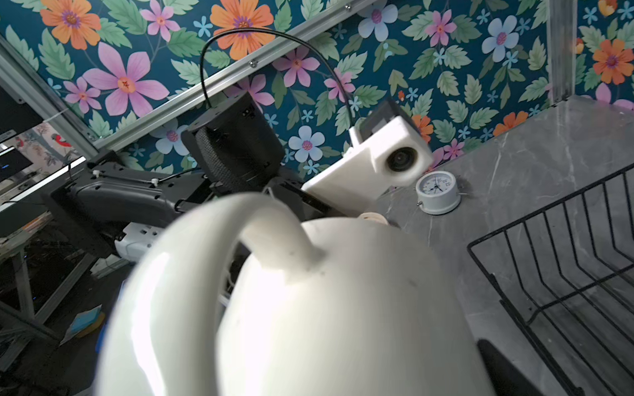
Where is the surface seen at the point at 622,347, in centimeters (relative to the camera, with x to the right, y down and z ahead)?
(34.2, 15.7, 28.2)

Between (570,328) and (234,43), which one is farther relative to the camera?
(234,43)

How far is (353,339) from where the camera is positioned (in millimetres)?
60

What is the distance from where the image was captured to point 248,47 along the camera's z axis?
1.910 feet

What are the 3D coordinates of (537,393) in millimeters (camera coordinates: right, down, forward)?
(51, 43, 61)

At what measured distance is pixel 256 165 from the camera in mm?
242

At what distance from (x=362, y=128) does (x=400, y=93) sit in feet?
1.718

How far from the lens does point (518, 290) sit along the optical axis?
38.1 centimetres

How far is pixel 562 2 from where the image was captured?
1.801ft

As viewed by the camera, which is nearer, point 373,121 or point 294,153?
point 373,121

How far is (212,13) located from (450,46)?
504mm

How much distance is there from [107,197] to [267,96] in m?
0.384

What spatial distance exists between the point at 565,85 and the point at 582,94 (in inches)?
1.62

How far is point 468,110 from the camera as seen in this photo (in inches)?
26.76

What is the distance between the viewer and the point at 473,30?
59.3cm

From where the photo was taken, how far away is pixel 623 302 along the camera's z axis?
0.988ft

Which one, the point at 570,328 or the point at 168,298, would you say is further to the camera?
the point at 570,328
